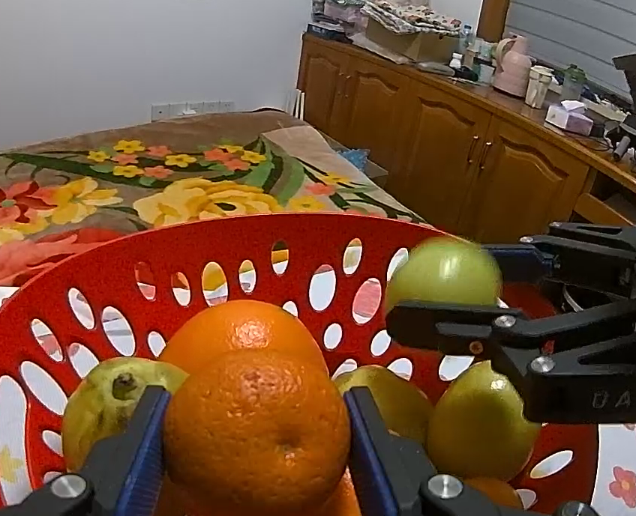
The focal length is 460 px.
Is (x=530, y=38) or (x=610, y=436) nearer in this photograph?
(x=610, y=436)

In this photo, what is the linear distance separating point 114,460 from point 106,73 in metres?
1.994

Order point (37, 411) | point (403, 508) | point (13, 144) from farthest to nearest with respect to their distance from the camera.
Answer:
1. point (13, 144)
2. point (37, 411)
3. point (403, 508)

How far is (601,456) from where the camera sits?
0.850ft

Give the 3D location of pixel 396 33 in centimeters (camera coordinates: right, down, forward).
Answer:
(31.7, -85.3, 159.3)

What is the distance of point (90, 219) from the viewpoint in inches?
33.59

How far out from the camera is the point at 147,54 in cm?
174.5

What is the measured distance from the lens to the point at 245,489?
0.084 m

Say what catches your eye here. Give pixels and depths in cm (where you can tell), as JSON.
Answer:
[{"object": "small orange", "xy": [258, 441], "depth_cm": 8.8}, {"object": "red basket", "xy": [84, 305]}]

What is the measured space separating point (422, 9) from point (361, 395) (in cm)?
199.3

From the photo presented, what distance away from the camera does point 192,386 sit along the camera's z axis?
0.095 metres

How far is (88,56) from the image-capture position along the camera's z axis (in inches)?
63.00

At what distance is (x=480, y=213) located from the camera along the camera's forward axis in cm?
151.1

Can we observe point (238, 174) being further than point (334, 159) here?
No

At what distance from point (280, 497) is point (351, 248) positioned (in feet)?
0.646

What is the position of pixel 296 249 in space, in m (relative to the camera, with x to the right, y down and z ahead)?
(-0.012, -0.005, 0.261)

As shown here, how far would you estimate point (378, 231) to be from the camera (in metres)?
0.258

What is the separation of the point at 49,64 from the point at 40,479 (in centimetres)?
191.2
